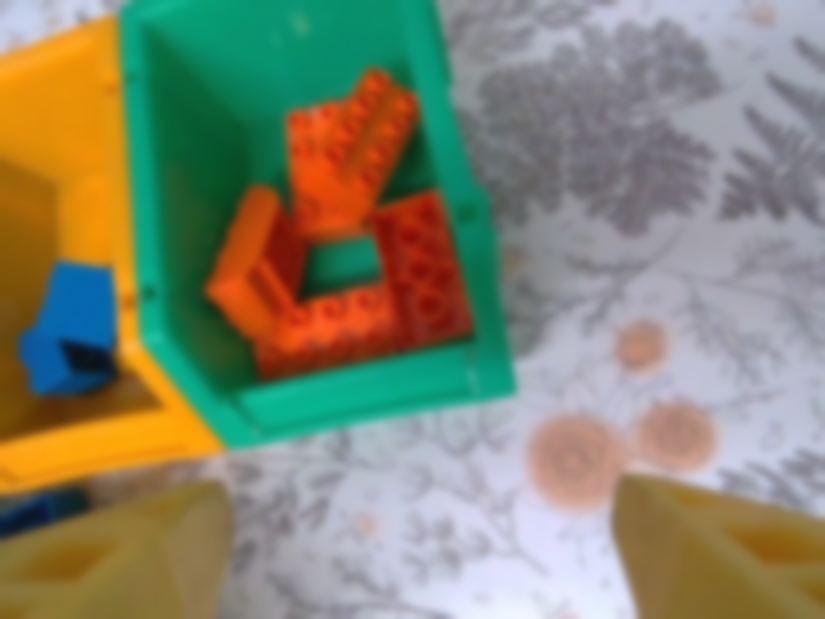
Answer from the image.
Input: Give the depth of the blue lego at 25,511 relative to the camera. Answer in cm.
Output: 23.4
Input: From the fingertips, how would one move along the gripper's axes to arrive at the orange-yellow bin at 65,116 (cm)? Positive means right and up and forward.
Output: [-16.8, 5.4, 18.6]
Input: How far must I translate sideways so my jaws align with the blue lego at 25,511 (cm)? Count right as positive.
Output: -18.5
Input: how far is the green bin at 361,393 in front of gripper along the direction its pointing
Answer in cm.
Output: 9.1
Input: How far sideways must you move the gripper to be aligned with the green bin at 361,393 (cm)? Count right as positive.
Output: -2.1
